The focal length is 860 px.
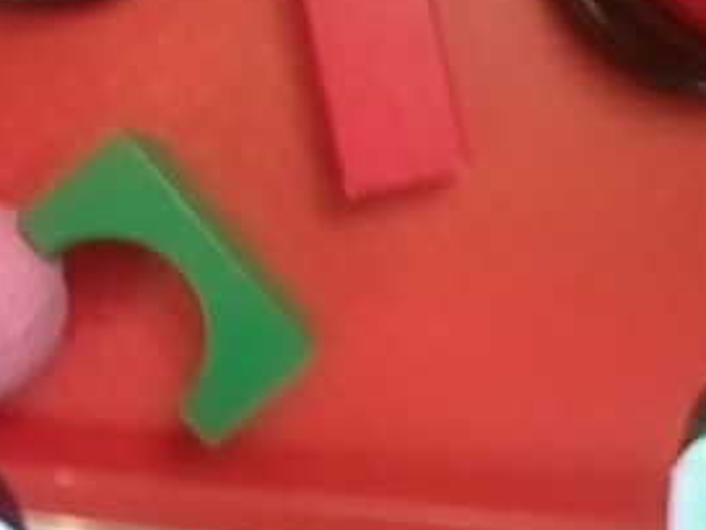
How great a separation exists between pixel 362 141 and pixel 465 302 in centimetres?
4.7

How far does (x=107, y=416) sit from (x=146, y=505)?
0.075 feet

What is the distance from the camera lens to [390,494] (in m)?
0.20

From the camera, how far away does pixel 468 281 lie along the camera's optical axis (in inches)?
7.92

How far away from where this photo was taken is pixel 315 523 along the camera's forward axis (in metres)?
0.19

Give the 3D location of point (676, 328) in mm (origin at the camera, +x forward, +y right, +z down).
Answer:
(204, 77, 15)

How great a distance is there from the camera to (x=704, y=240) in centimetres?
20.3

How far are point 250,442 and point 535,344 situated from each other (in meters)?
0.07

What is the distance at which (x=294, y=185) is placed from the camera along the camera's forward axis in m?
0.20

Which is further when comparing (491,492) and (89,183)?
(491,492)

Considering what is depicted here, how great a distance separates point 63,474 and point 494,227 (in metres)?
0.11

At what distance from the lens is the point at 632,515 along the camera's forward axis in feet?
0.65

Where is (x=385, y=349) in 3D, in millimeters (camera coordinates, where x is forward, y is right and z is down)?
(202, 7, 20)

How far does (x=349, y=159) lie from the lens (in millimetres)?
183

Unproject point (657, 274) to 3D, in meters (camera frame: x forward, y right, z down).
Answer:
(0.203, 0.072, 0.002)

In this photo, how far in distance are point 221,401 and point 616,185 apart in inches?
4.07

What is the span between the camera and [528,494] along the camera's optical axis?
20.0 centimetres

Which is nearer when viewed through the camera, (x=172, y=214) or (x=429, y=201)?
(x=172, y=214)

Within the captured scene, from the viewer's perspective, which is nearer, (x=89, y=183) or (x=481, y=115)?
(x=89, y=183)

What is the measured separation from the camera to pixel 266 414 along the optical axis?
7.93 inches

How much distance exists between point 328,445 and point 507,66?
0.10m
